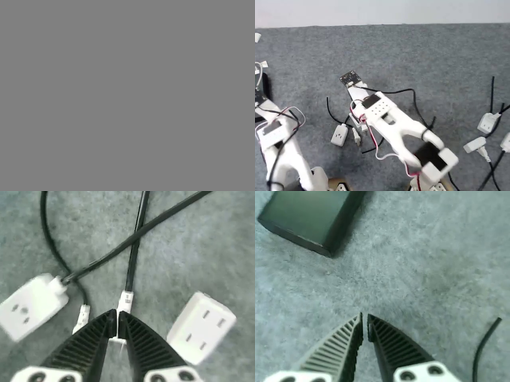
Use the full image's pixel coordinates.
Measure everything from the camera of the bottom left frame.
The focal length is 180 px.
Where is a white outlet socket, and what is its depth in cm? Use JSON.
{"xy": [32, 304], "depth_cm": 14.0}
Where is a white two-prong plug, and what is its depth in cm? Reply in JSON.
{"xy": [125, 300], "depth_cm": 15.7}
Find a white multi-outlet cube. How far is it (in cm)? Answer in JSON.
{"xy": [201, 328], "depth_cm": 13.9}
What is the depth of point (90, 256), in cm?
15.8
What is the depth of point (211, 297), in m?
0.160
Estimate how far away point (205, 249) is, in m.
0.157
